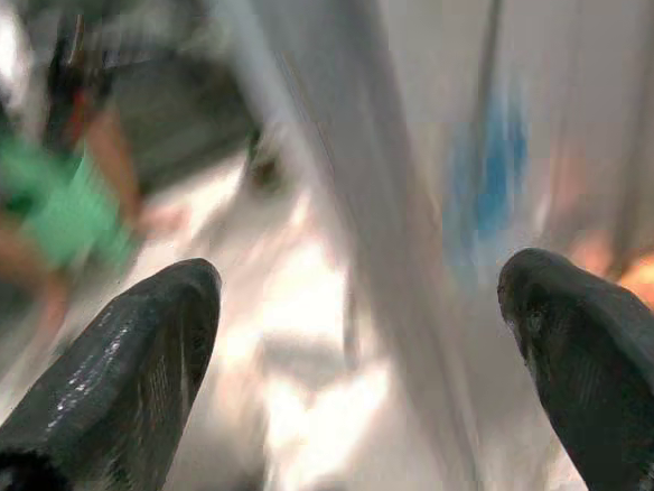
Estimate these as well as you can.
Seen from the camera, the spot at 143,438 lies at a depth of 2.6in.
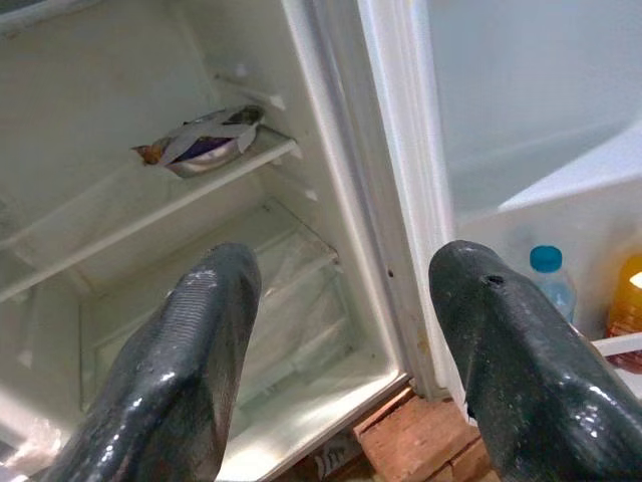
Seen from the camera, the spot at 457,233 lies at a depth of 13.9in.
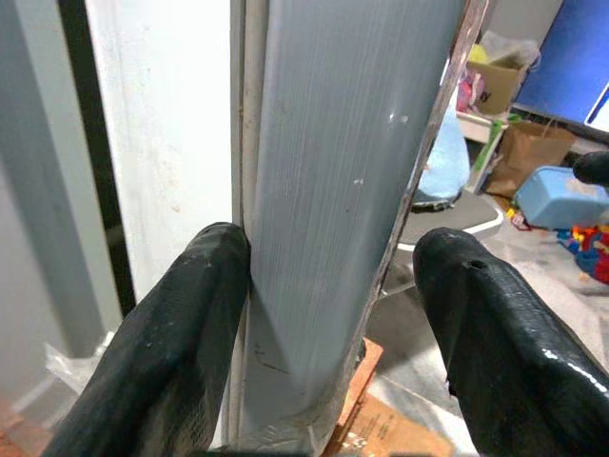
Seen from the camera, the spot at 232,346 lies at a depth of 3.5in.
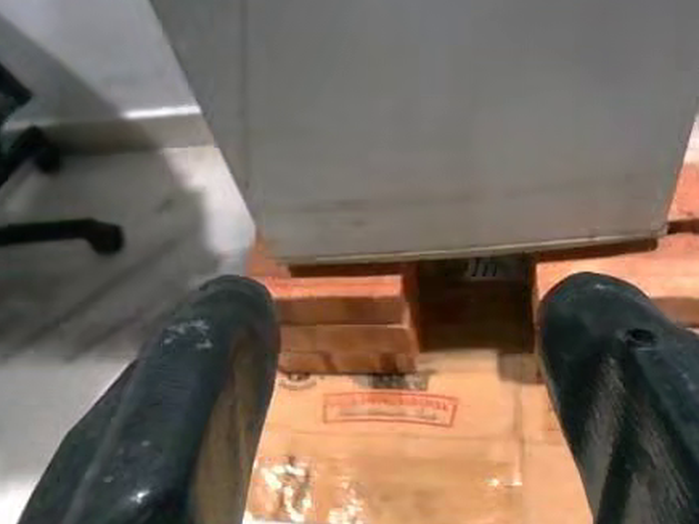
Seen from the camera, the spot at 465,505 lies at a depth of 30.4in.
